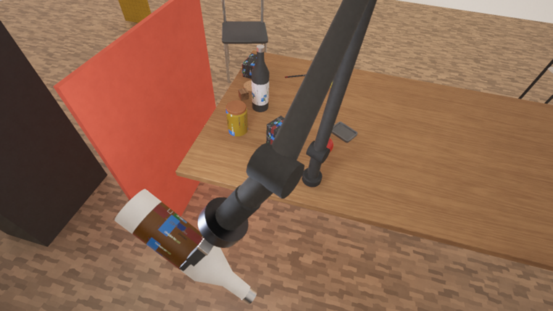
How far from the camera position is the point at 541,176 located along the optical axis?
3.669 ft

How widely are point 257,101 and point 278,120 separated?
20.0 centimetres

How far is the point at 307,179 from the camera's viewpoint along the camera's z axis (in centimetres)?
101.0

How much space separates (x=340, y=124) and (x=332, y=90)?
511 mm

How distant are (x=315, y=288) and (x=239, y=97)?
119.0cm

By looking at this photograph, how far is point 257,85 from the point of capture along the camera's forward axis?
117.8cm

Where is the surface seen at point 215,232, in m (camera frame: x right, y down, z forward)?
(-0.095, 0.120, 0.437)

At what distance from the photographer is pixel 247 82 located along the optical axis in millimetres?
1425

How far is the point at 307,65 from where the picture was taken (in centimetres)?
156.4

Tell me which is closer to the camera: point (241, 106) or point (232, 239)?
point (232, 239)

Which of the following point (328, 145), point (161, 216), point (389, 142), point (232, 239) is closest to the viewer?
point (232, 239)

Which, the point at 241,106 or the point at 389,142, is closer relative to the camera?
the point at 241,106

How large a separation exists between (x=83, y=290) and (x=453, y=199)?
1944mm

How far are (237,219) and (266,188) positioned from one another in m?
0.085

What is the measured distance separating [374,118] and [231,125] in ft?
2.188

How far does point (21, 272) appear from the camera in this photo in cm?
164.0

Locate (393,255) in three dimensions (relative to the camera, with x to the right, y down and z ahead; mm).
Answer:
(760, 652, 1811)

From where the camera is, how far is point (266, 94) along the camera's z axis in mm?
1229

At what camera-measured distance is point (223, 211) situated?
1.429 ft

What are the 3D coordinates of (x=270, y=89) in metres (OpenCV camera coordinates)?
(-0.030, -0.331, 1.404)

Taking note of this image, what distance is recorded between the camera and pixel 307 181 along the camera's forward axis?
100.9cm

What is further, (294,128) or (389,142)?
(389,142)

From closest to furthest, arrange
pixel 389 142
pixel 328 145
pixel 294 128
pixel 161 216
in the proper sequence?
pixel 294 128 < pixel 161 216 < pixel 328 145 < pixel 389 142
